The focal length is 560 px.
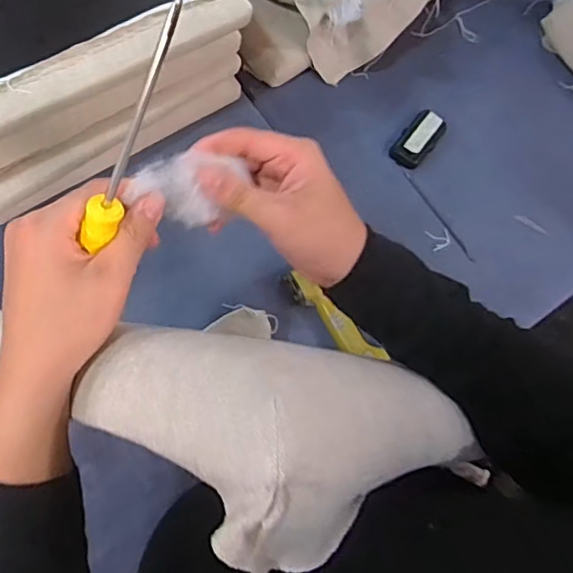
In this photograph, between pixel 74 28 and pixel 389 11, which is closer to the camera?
pixel 74 28

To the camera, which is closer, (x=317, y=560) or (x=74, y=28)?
(x=317, y=560)

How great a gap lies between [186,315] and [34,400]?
525 millimetres

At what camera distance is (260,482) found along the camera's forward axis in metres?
0.274

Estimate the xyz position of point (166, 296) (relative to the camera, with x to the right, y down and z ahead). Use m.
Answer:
(-0.185, 0.014, 0.840)

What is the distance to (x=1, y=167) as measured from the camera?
2.288 feet

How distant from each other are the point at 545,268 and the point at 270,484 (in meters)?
0.777

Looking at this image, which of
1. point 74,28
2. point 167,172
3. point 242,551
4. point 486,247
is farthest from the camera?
point 486,247

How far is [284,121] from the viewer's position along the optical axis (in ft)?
3.159

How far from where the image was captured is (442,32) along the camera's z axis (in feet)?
3.346

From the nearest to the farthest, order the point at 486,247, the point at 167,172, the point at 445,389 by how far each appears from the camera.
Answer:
the point at 167,172 < the point at 445,389 < the point at 486,247

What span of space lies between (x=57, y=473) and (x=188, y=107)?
2.063ft

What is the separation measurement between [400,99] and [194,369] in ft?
2.647

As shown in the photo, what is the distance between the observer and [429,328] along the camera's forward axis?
436 mm

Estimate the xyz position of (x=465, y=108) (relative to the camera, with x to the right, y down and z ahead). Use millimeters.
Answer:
(292, -303, 967)

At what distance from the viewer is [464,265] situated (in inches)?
35.88

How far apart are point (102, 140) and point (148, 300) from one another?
0.248 meters

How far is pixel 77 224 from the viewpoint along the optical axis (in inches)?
12.96

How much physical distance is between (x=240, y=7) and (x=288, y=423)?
23.05 inches

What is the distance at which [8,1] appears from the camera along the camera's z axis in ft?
2.017

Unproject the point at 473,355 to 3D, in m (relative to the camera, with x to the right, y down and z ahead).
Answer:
(0.127, 0.044, 0.442)

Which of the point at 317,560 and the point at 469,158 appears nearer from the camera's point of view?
the point at 317,560

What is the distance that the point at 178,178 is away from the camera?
362 mm
